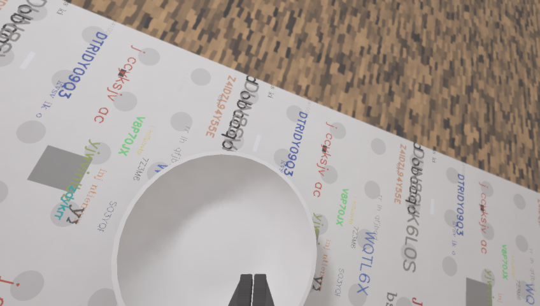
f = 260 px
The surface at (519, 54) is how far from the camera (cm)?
Estimated at 167.0 centimetres.

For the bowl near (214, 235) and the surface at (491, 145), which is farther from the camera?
The surface at (491, 145) lies farther out.

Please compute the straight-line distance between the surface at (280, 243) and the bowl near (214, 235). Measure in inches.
Just about 2.1 inches.

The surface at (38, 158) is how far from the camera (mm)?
Its depth is about 197 millimetres.

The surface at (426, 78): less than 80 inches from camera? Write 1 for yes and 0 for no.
1

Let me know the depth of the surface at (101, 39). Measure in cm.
It's 23.3 centimetres away.

